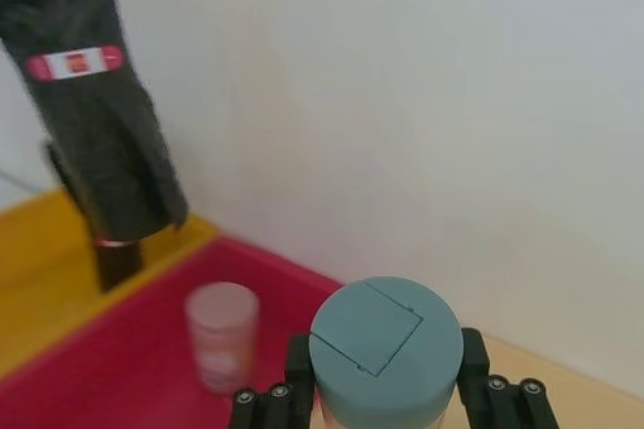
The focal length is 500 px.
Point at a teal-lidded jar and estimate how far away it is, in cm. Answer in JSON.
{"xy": [387, 347], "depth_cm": 15.8}
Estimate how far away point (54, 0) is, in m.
0.20
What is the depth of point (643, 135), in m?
0.27
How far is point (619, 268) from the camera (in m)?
0.32
